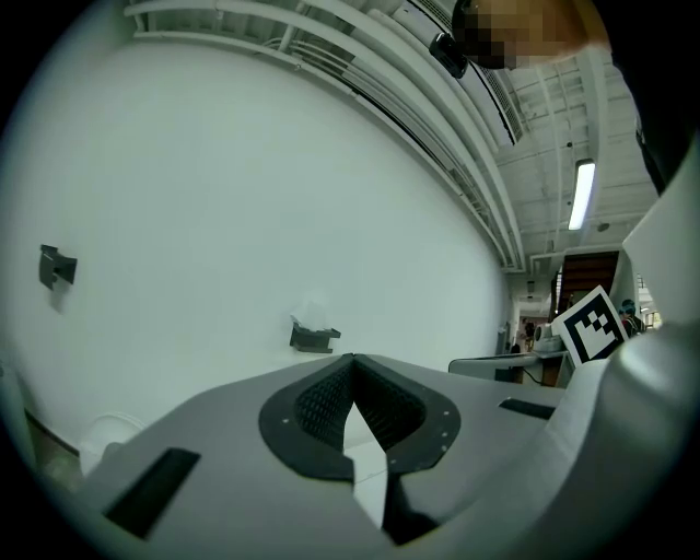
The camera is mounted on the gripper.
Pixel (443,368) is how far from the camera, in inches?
49.4 in.
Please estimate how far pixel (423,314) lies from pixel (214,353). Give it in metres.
1.168 m.
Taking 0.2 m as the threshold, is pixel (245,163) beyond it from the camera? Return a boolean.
True
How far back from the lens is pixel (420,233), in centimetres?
111.3 cm.
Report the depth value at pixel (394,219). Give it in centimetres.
96.6 cm.
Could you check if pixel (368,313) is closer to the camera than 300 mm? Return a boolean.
False
